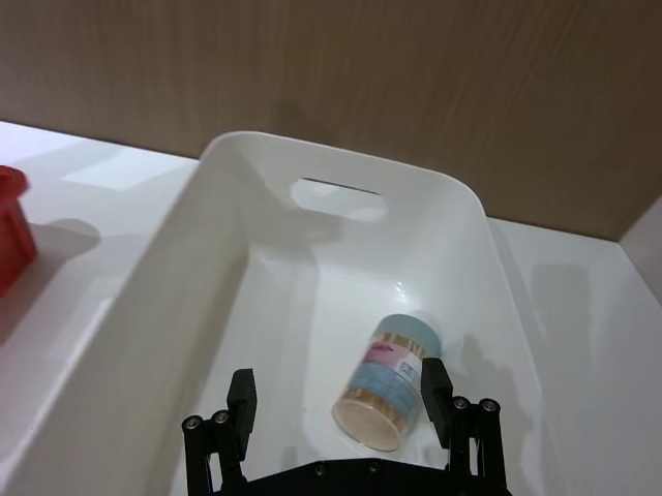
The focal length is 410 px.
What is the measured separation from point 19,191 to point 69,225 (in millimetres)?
82

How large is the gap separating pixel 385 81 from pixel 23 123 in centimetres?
39.7

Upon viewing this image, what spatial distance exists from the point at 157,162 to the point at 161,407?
0.290 m

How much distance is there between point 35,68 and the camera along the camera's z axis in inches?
15.83

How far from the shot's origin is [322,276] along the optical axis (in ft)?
1.211

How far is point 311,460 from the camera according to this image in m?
0.261

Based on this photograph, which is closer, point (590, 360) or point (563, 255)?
point (590, 360)

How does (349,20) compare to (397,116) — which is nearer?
(349,20)

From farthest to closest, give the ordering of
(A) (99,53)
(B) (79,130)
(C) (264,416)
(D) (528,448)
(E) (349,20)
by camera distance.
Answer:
(B) (79,130) > (A) (99,53) > (E) (349,20) > (C) (264,416) > (D) (528,448)

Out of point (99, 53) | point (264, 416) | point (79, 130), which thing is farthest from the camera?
point (79, 130)

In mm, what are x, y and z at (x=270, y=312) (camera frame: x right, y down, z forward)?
(-48, 53, 334)

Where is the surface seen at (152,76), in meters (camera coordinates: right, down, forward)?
(-0.175, -0.170, 0.401)

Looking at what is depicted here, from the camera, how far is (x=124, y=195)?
15.67 inches

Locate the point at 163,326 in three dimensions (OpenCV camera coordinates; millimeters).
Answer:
(-97, 45, 237)

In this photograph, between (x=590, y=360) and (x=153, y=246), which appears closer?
(x=153, y=246)

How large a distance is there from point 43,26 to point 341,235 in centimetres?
33.7

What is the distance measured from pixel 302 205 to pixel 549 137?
0.272m

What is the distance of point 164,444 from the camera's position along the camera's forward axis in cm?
24.6

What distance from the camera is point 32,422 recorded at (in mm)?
245

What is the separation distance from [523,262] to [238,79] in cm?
35.6

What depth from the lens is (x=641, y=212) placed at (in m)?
0.467

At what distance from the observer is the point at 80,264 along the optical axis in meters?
0.330

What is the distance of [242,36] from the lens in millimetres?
370
